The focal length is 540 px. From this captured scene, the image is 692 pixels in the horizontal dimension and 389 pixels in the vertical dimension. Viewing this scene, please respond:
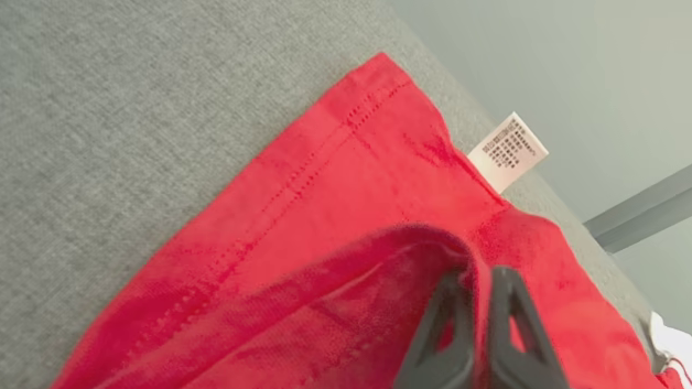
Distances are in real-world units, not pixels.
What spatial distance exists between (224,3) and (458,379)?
0.182m

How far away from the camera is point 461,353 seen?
0.265 feet

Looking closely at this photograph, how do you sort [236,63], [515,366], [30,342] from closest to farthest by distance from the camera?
[515,366] → [30,342] → [236,63]

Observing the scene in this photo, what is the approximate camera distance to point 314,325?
0.487ft

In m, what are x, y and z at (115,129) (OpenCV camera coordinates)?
(-0.059, -0.017, 0.160)

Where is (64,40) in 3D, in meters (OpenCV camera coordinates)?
(-0.074, -0.041, 0.166)

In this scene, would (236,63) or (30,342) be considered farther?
(236,63)

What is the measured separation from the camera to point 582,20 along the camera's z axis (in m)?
0.554

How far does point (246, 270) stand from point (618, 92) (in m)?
0.554

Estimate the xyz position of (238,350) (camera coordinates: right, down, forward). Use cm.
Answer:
(-2.6, 3.9, 13.7)

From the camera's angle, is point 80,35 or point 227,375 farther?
point 80,35

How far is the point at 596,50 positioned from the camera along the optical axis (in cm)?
56.4

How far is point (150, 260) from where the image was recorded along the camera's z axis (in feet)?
0.456

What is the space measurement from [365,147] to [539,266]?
9.1cm

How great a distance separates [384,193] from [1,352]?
0.407 ft

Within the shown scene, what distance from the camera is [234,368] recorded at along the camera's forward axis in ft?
0.441

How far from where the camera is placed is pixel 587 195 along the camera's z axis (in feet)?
2.142

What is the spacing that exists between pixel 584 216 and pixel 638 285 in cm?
14.7

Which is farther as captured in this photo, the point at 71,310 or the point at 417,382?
the point at 71,310

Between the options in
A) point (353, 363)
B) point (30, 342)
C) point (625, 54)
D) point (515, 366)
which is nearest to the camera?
point (515, 366)

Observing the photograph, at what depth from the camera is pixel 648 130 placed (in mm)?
584

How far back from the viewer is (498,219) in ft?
0.777

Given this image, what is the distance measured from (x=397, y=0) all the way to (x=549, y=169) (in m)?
0.268
